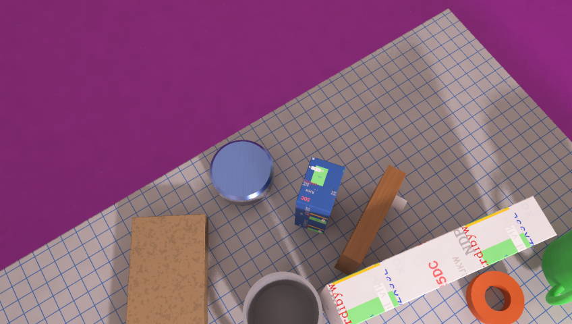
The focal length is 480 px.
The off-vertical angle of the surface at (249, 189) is 90 deg.
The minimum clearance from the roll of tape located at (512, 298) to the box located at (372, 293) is 0.9 cm.
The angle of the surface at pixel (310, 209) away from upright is 1 deg.
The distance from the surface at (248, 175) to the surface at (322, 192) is 13.2 cm.
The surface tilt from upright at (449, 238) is 90 deg.
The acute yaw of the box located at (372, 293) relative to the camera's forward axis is 68 deg.
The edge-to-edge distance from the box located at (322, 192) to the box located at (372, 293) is 6.9 cm.
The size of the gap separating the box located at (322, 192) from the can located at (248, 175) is 4.6 cm.
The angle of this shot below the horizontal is 70 deg.
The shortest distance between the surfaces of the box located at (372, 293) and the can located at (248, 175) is 14.5 cm.
